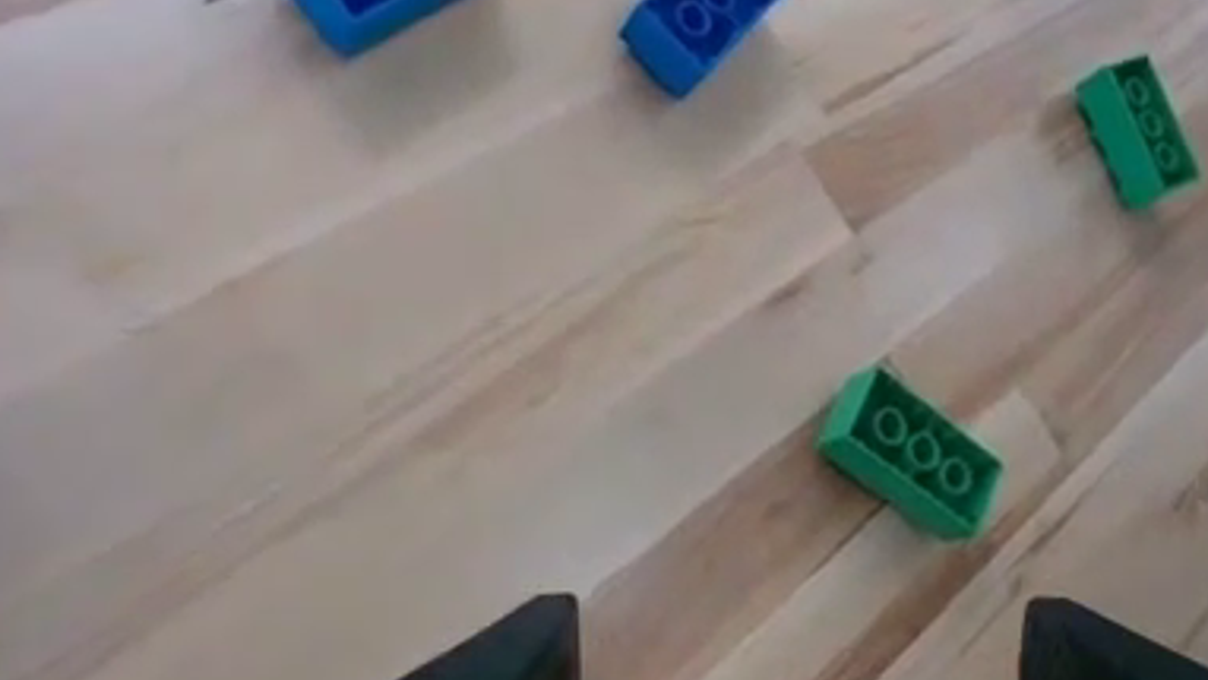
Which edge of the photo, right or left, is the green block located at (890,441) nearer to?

Right

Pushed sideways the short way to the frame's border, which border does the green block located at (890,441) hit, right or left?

Right

